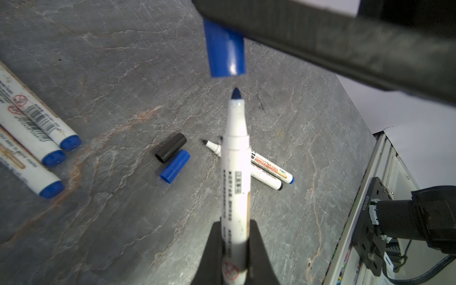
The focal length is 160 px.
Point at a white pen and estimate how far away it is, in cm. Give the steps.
Location: (236, 149)
Edges: (221, 186), (250, 186)
Size in the image = 250 - 221 = 29 px
True size ≈ 1.1 cm
Distance = focal length · true size / size in the image = 160 · 1.1 / 29 = 6.1 cm
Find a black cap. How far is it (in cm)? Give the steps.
Location: (176, 143)
Edges: (158, 159), (183, 135)
Size in the image = √((183 - 158)² + (159 - 135)²) = 35 px
True size ≈ 3.5 cm
Distance = focal length · true size / size in the image = 160 · 3.5 / 35 = 16.0 cm
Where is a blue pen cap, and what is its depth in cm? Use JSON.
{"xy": [54, 158], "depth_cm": 12.5}
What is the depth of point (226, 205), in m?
0.064
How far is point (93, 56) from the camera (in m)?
0.171
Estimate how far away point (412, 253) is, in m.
0.358
